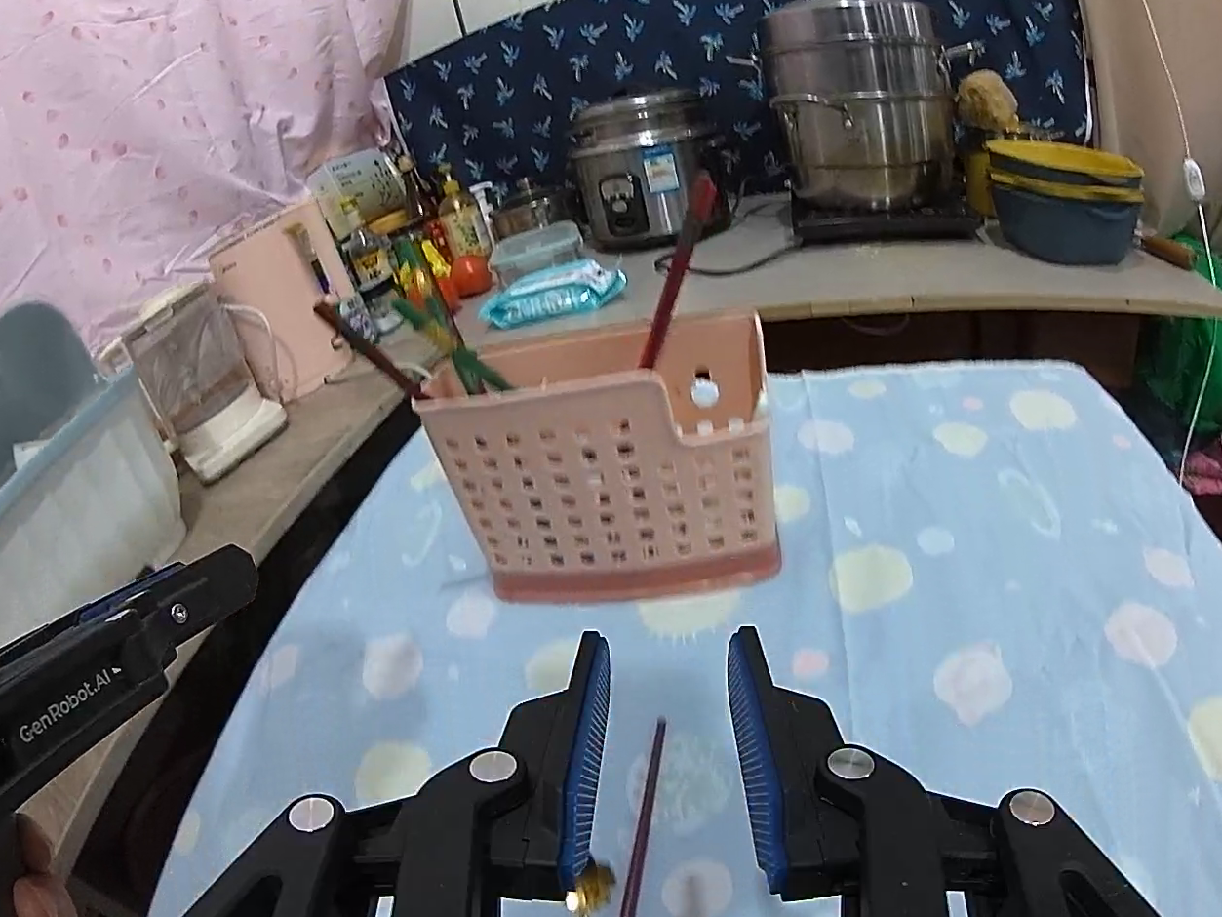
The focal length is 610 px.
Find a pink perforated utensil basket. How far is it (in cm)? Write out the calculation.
Location: (605, 477)
Endpoints: (451, 484), (769, 444)
Size in pixels = √((769 - 451)² + (484 - 444)²) = 321 px
Real size ≈ 17.8 cm
Distance = focal length · real size / size in pixels = 610 · 17.8 / 321 = 33.8 cm
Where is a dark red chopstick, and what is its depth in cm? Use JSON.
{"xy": [653, 768], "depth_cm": 27.3}
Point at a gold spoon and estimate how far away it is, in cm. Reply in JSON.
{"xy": [600, 878], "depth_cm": 22.9}
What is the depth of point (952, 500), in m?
0.376
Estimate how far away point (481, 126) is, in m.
1.089
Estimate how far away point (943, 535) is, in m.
0.354
